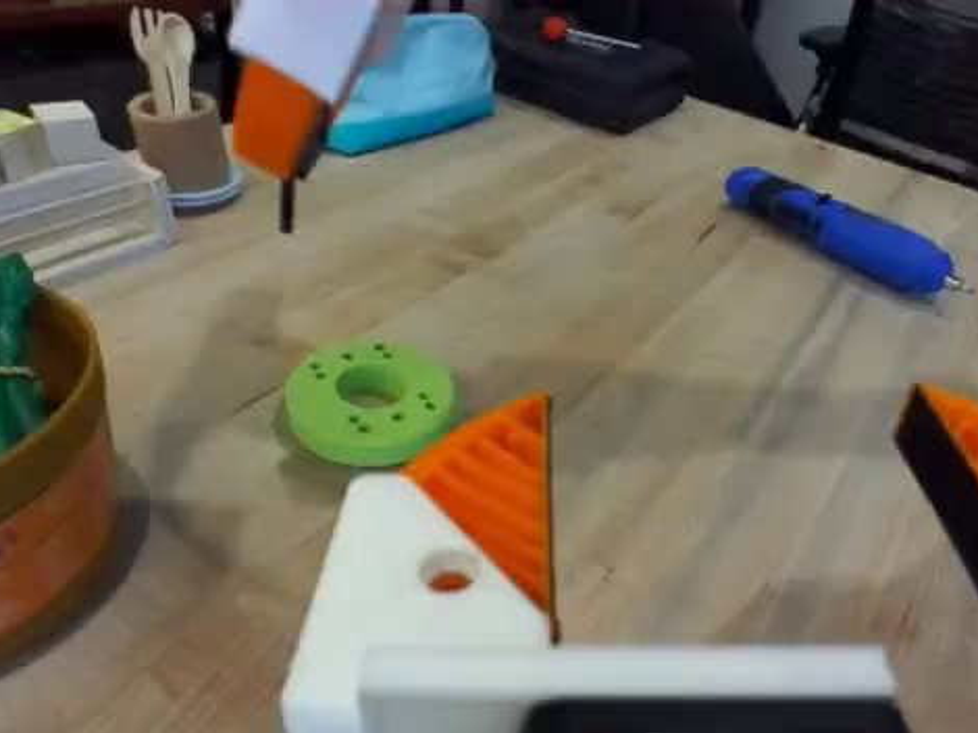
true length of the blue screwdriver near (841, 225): 212 millimeters.
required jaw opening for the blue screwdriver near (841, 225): 44 millimeters.
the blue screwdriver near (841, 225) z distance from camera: 615 millimeters.
